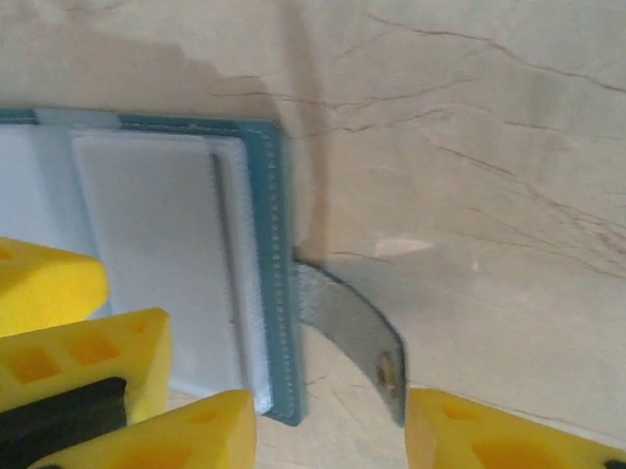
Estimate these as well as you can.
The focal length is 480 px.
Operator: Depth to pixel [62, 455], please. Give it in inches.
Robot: Around 2.6 in
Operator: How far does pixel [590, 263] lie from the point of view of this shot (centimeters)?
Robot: Around 10.4 cm
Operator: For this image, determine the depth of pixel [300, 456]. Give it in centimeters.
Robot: Around 17.6 cm
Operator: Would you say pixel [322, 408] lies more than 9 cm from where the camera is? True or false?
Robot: True
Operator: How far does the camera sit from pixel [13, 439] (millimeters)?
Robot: Around 70 mm
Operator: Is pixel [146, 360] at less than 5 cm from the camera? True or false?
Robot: False
